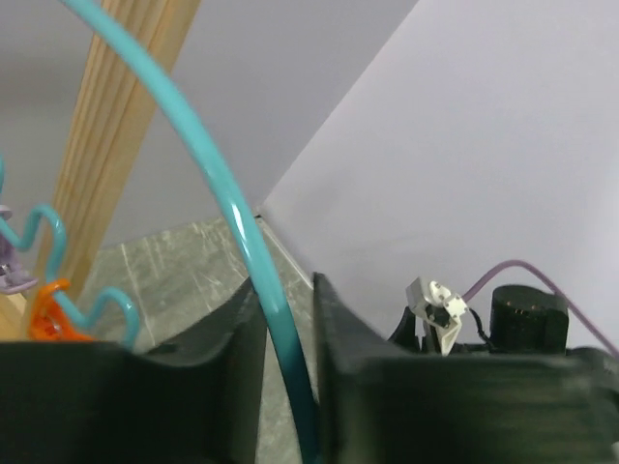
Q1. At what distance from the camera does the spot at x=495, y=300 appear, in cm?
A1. 39.7

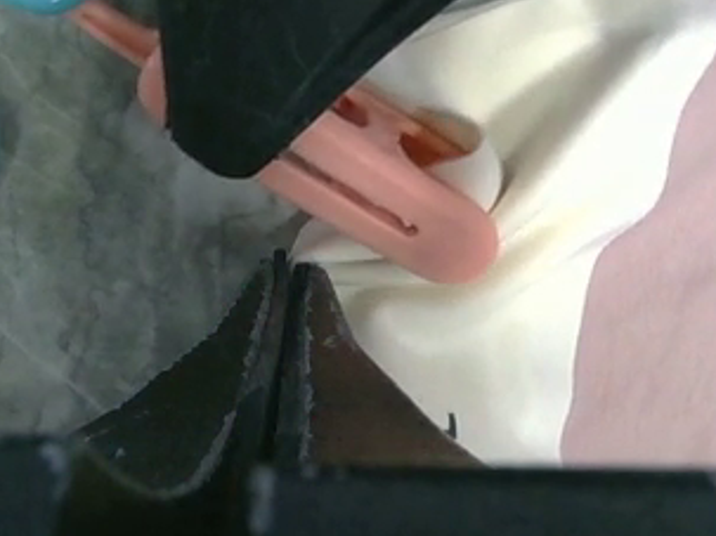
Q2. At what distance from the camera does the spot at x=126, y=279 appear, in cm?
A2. 14.9

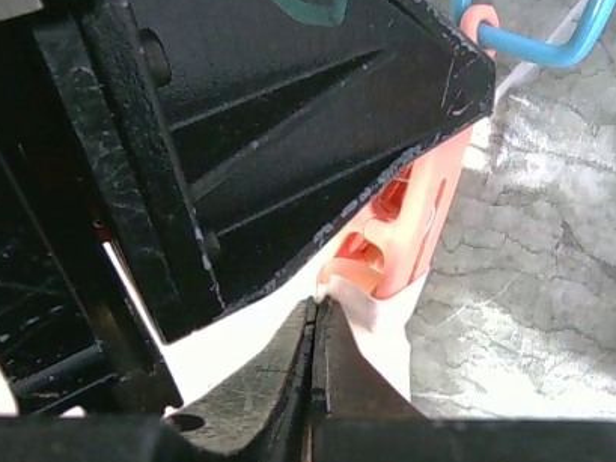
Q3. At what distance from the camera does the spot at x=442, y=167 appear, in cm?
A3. 14.2

